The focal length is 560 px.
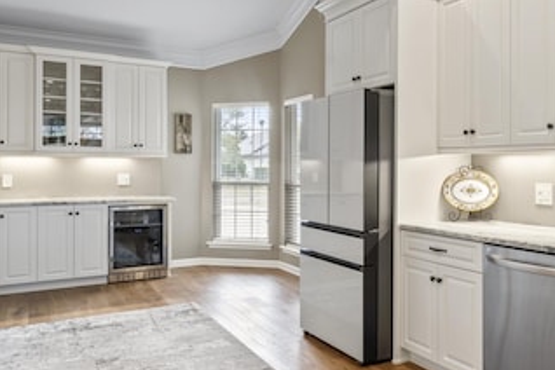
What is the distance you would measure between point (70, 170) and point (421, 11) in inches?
189

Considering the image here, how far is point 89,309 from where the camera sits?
5464 millimetres

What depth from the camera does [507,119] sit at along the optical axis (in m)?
2.93

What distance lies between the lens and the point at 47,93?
6.57 meters

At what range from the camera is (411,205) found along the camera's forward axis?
349 centimetres

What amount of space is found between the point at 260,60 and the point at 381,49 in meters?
3.79

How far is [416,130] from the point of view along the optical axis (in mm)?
3444

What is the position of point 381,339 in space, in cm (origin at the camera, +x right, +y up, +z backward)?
(67, -99, -351)

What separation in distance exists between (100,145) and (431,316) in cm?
472

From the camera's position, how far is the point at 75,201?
6.40 meters

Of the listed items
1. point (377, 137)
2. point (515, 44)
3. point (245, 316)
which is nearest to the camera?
point (515, 44)

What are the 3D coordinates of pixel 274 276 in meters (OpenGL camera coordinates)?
(0.01, -1.05, -6.55)

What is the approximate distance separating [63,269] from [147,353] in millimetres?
2686

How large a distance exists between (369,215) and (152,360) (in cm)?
170

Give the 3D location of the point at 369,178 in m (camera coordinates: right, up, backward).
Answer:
(0.58, 0.04, -3.42)

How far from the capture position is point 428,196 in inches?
140

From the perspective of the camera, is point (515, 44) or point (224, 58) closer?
point (515, 44)

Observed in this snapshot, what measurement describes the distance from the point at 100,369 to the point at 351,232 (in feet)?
5.78

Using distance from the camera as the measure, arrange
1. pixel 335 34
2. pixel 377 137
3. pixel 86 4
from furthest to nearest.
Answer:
pixel 86 4
pixel 335 34
pixel 377 137

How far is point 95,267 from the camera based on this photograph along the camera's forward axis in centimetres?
646

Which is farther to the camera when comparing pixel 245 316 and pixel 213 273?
pixel 213 273

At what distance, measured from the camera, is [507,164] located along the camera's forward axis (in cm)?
337

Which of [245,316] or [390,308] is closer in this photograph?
[390,308]
